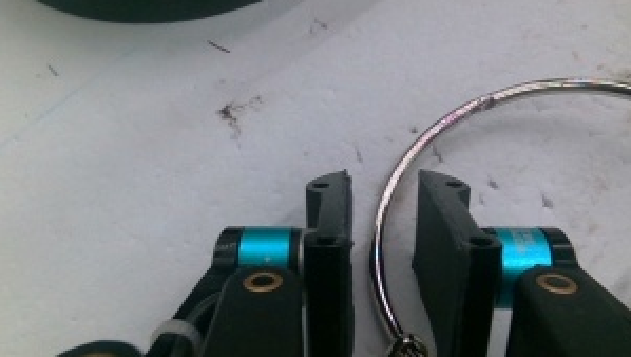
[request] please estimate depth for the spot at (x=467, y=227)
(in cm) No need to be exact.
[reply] approx. 8 centimetres
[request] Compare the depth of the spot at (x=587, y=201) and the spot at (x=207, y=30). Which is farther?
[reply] the spot at (x=207, y=30)
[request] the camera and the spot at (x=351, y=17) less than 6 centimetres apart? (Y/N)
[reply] N
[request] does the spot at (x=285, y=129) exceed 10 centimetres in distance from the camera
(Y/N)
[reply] Y
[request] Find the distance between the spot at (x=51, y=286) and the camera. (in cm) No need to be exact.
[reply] approx. 12 centimetres
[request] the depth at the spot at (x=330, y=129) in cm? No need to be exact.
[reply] approx. 13 centimetres
